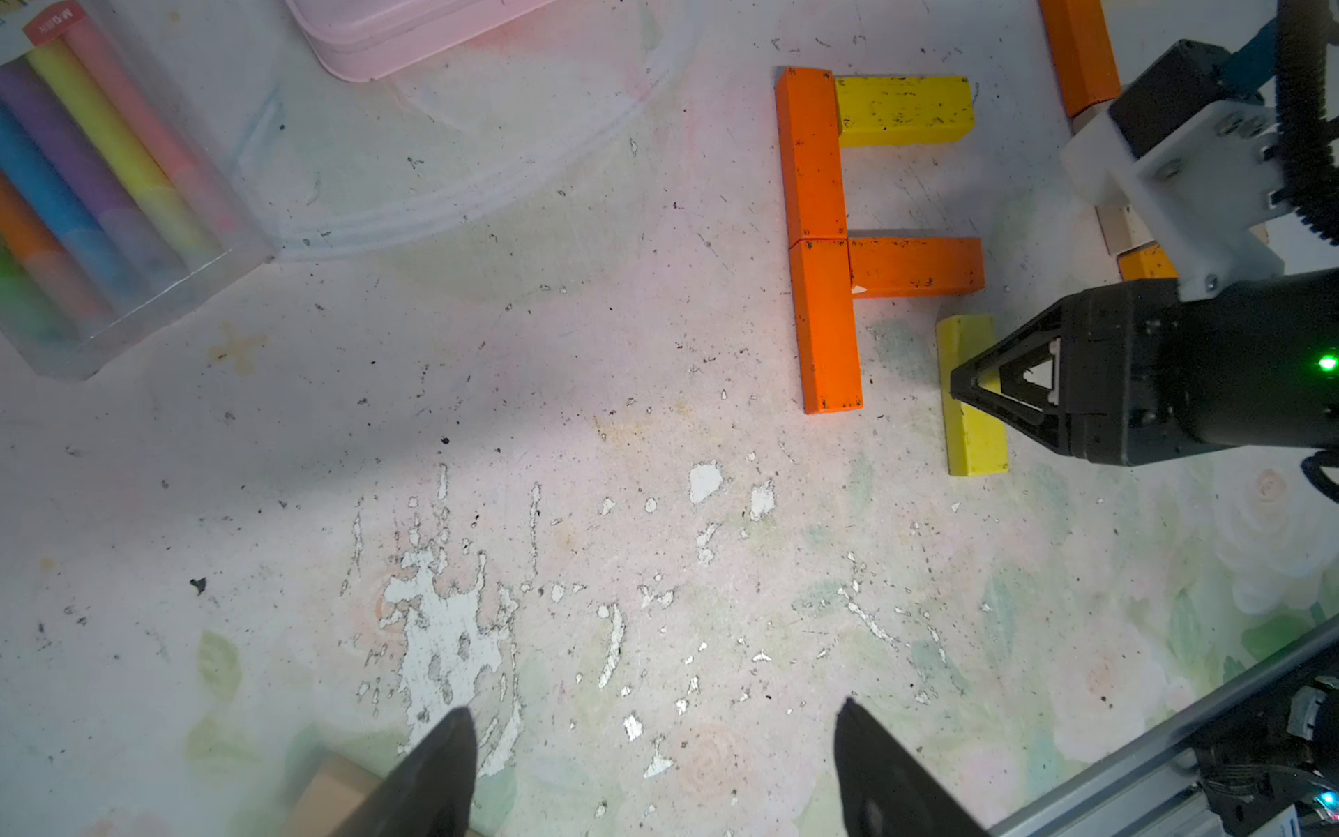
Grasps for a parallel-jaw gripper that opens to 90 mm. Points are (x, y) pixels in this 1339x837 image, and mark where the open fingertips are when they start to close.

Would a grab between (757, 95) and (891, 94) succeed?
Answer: No

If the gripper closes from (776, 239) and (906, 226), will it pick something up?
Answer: Yes

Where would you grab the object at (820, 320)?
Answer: [[775, 234], [908, 227]]

